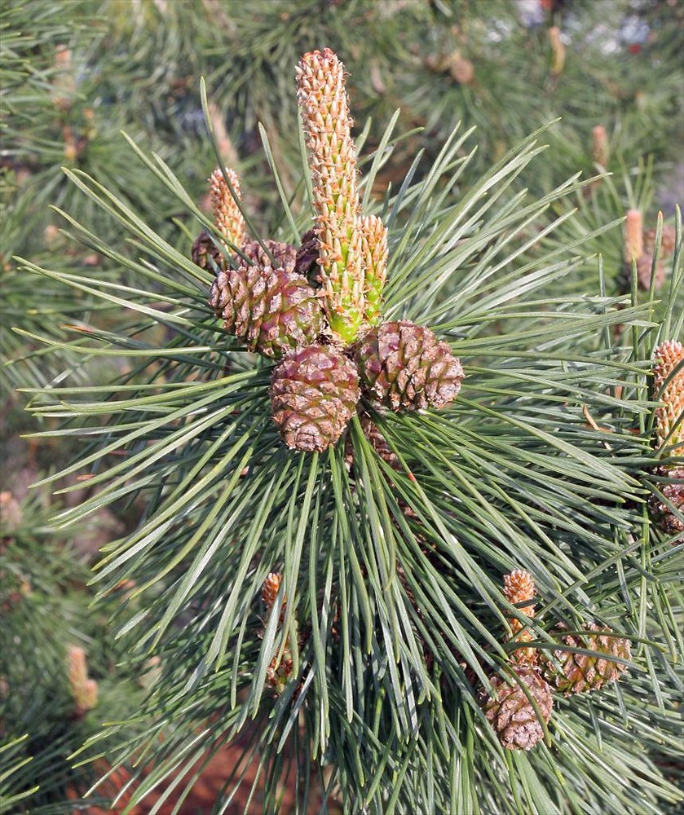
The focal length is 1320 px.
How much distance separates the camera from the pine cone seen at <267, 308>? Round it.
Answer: Depth: 51 cm.
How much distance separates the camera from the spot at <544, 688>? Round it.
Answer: Depth: 51 cm.
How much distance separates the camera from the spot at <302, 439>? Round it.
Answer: Depth: 50 cm.
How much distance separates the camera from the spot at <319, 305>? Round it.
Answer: Depth: 53 cm.
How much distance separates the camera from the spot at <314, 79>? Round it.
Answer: Depth: 50 cm.
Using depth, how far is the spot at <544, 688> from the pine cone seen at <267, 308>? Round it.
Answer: Around 18 cm, point to point.
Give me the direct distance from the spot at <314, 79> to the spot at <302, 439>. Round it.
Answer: Approximately 14 cm.
